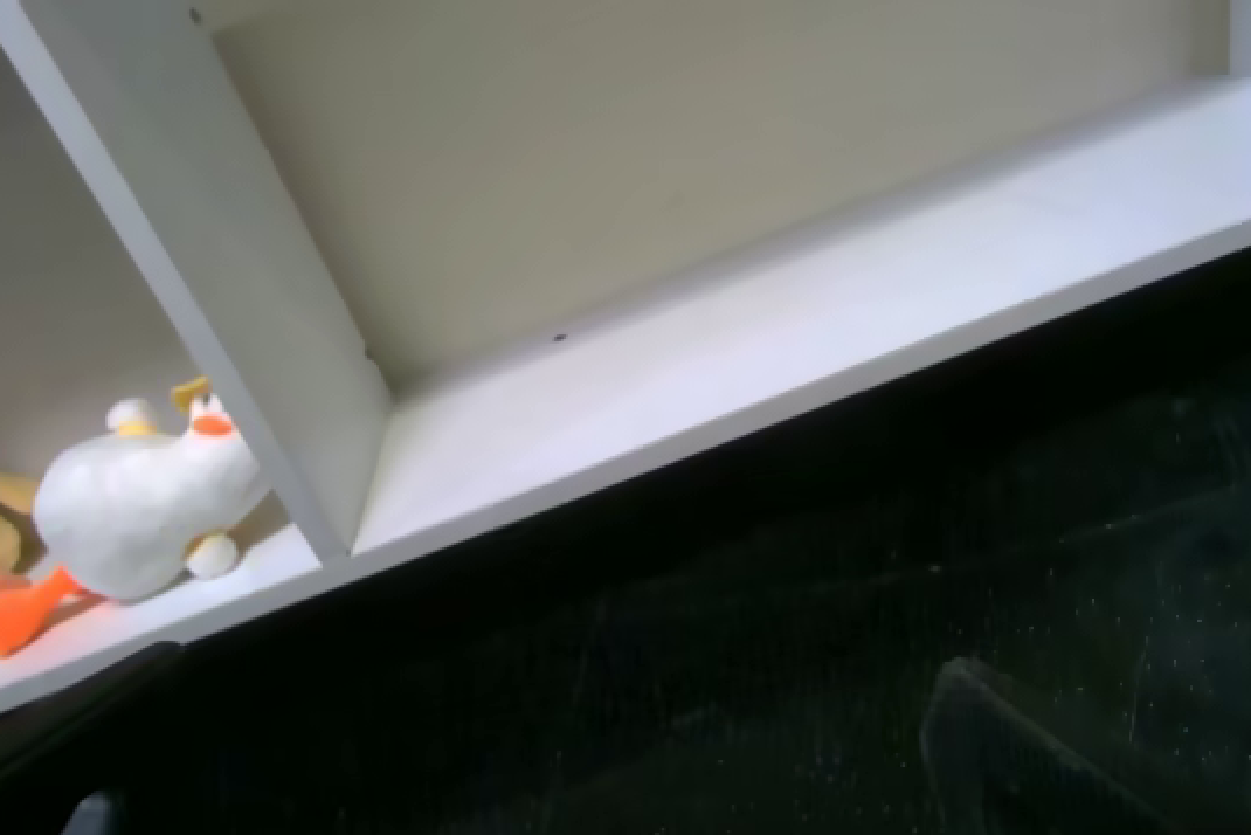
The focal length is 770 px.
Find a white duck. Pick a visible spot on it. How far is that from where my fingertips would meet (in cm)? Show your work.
Where the fingertips would meet: at (566, 663), depth ≈ 9.9 cm
White duck: at (143, 492), depth ≈ 33.9 cm
Forward = object depth - fingertip depth = 33.9 - 9.9 = 24.0 cm
Right of the fingertips ≈ -18.7 cm
Down from the fingertips ≈ -0.2 cm
Straight-line distance = √(forward² + right² + down²) = √(24.0² + (-18.7)² + (-0.2)²) = 30.4 cm
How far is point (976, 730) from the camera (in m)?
0.09
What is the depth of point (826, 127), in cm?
43.8
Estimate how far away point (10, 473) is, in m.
0.47
